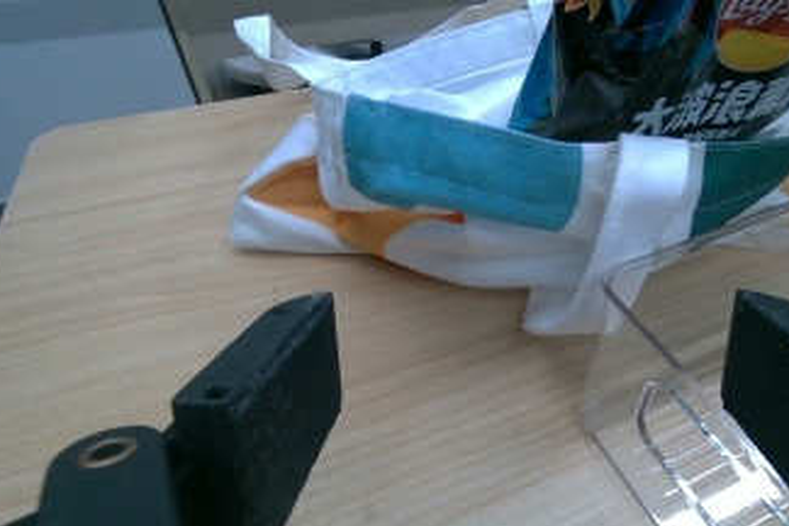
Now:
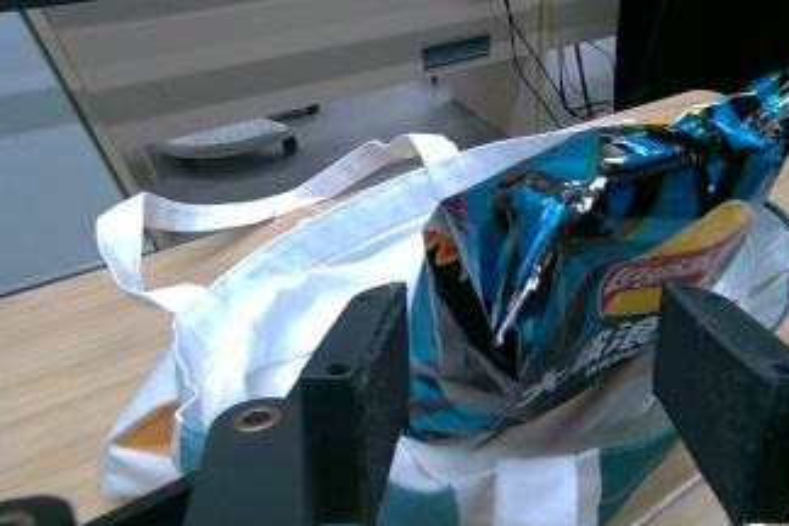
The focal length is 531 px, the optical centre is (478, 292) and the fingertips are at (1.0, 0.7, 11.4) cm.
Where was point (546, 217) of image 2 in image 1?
out of view
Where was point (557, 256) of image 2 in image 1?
out of view
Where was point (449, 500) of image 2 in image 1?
[577, 155]
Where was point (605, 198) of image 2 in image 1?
out of view
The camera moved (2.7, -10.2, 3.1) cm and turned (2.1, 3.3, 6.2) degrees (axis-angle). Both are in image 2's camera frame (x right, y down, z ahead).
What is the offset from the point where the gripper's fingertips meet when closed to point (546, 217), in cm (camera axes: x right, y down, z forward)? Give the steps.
In image 1: out of view, so can't triangulate
Depth ≈ 14.2 cm
Right of the camera = (x − centre x) × depth ÷ focal length = (546 − 478) × 14.2 ÷ 531 = 1.8 cm
Down from the camera = (y − centre y) × depth ÷ focal length = (217 − 292) × 14.2 ÷ 531 = -2.0 cm
Offset = (right, down, depth) − fingertips = (1.8, -2.0, 14.2) − (1.0, 0.7, 11.4) = (0.8, -2.7, 2.8) cm
If I closed now, would that point be between the fingertips? no
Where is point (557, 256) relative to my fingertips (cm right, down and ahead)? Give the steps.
In image 1: out of view, so can't triangulate
Depth ≈ 14.5 cm
Right of the camera = (x − centre x) × depth ÷ focal length = (557 − 478) × 14.5 ÷ 531 = 2.2 cm
Down from the camera = (y − centre y) × depth ÷ focal length = (256 − 292) × 14.5 ÷ 531 = -1.0 cm
Offset = (right, down, depth) − fingertips = (2.2, -1.0, 14.5) − (1.0, 0.7, 11.4) = (1.2, -1.7, 3.1) cm
If I closed now, would that point be between the fingertips? no
